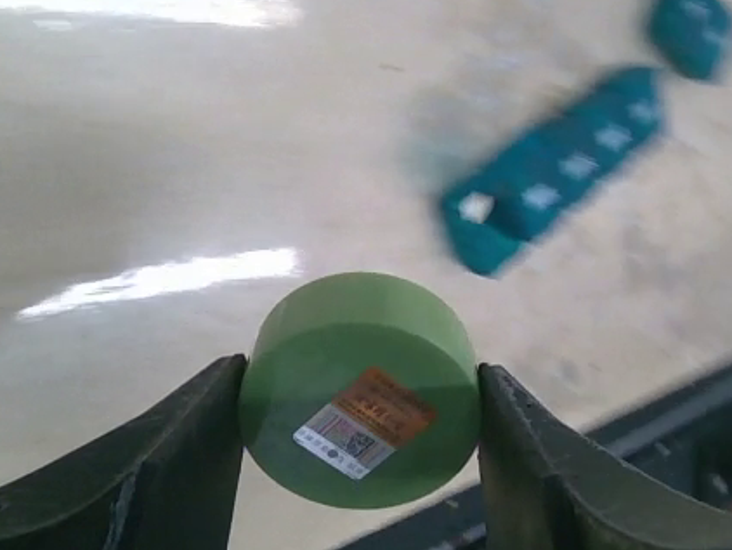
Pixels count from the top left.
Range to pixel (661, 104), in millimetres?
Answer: approximately 333 mm
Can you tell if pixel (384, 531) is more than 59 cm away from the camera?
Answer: nope
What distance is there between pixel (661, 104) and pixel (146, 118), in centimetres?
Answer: approximately 25.2 cm
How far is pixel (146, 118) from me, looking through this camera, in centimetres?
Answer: approximately 21.3 cm
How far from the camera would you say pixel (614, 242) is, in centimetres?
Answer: approximately 37.6 cm
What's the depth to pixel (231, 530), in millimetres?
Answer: approximately 257 mm
